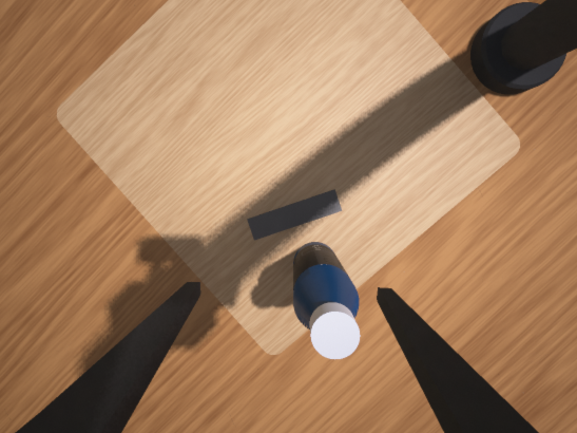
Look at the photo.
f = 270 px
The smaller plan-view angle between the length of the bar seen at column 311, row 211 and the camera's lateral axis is 19°.
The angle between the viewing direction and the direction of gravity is 6°.
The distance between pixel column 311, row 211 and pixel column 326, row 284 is 12.5 cm.
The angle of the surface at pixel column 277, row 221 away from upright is 90°.
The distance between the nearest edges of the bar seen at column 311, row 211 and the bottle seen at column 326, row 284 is 2.4 cm.
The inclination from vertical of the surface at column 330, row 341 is 90°.
